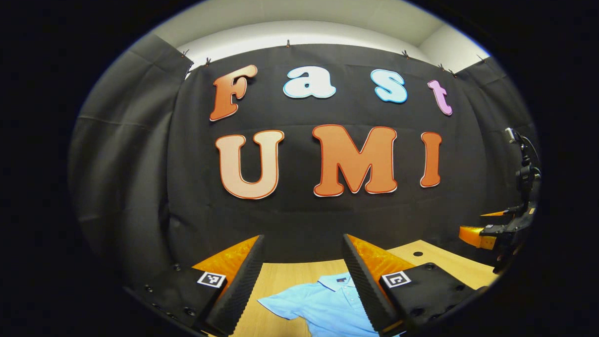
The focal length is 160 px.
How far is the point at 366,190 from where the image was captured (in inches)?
23.43

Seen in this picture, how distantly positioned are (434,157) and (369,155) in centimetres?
39.2

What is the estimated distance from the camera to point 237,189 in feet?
2.000

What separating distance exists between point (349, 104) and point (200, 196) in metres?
0.803

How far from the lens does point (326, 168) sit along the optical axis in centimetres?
60.8

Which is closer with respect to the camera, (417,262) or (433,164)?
(417,262)

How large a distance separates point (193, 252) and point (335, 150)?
842 mm

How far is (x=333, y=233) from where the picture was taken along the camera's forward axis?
0.608 metres

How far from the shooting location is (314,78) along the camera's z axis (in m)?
0.633

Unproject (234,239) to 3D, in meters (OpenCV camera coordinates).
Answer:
(-0.294, 0.352, 0.597)

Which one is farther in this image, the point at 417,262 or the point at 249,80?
the point at 249,80

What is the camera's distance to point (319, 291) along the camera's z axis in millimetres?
392

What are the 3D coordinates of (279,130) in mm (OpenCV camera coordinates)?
(-81, -179, 628)

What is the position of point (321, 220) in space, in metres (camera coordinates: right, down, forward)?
(0.091, 0.244, 0.614)

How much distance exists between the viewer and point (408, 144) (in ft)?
1.936

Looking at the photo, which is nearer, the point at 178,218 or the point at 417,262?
the point at 417,262

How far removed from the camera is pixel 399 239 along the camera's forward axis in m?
0.576

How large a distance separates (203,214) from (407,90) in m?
1.215

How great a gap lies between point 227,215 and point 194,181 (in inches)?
9.20

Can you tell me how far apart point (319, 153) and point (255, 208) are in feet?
1.184

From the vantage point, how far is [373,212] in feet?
1.921
